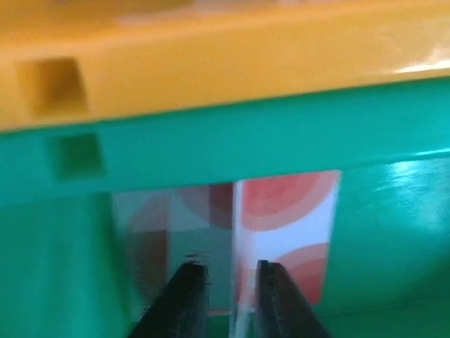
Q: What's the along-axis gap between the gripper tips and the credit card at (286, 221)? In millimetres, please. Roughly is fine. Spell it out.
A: Forty-five millimetres.
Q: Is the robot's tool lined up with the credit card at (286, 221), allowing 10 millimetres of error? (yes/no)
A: No.
